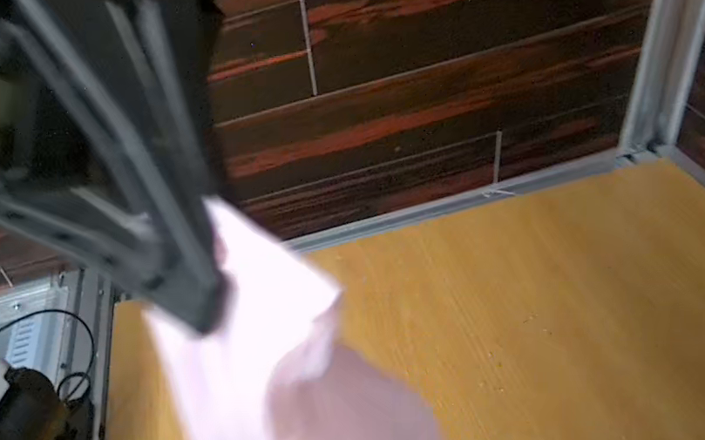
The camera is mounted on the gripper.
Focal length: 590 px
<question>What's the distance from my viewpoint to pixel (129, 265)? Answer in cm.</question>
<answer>11 cm</answer>
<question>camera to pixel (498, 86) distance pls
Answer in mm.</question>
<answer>769 mm</answer>
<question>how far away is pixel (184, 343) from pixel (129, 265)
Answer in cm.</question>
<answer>2 cm</answer>
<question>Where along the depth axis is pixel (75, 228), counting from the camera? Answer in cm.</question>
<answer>12 cm</answer>
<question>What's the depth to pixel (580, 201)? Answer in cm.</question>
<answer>75 cm</answer>
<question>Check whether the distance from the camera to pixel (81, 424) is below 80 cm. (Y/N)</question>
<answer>Y</answer>
